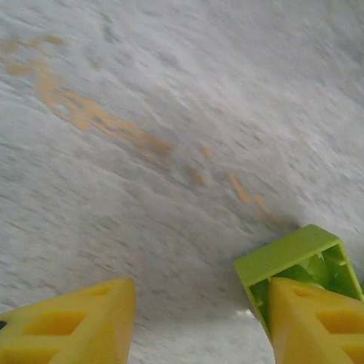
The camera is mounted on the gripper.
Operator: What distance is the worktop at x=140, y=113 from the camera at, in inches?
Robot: Roughly 4.0 inches.
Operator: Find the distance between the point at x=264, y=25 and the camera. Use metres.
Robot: 0.102 metres from the camera.
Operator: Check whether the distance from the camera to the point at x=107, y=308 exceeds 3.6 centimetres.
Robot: yes
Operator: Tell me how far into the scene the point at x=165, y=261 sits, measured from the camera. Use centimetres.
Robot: Depth: 10.6 centimetres.
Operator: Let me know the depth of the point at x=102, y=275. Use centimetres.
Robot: I'd estimate 10.5 centimetres.
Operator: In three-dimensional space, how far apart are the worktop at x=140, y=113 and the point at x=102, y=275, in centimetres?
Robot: 5.7 centimetres or so.
